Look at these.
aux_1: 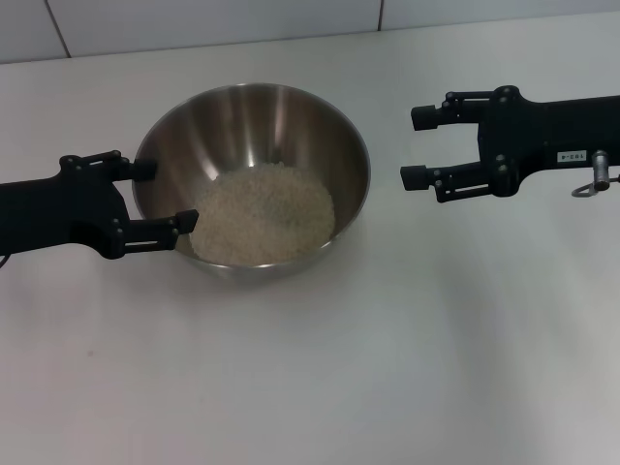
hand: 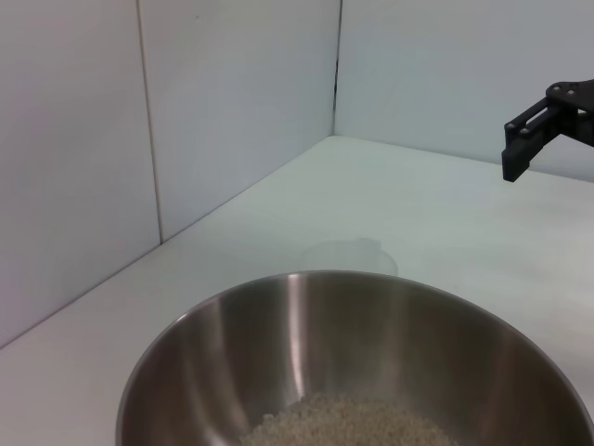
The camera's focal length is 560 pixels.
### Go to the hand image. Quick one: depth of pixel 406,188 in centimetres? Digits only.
70.3

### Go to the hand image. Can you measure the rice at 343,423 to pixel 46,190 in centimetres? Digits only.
27.7

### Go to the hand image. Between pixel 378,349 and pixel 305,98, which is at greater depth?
pixel 305,98

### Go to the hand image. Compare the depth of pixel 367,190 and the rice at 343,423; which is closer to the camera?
rice at 343,423

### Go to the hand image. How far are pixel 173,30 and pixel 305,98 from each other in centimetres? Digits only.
28.9

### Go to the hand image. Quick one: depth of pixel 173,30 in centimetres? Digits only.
50.6

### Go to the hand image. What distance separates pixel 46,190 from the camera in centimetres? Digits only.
43.4

